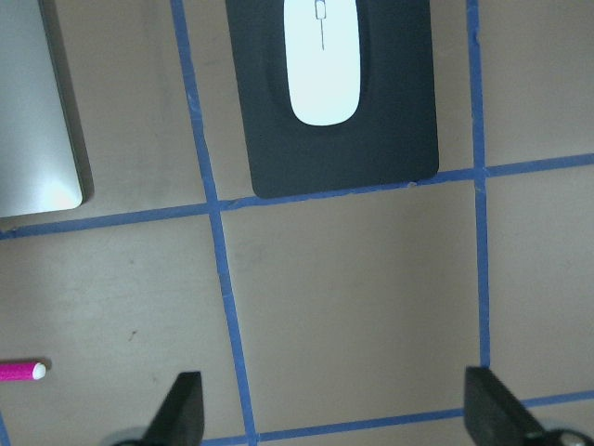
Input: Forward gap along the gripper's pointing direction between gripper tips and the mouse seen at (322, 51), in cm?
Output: Roughly 20.4 centimeters
